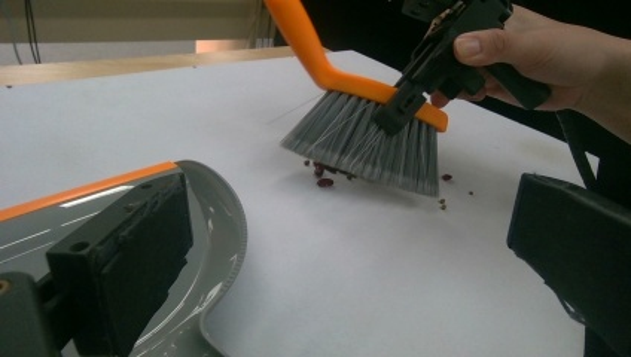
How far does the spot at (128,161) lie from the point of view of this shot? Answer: Its depth is about 260 mm.
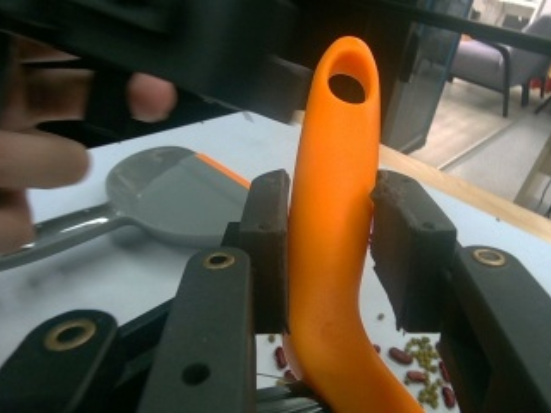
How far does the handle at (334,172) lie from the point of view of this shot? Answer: Its depth is about 93 mm.
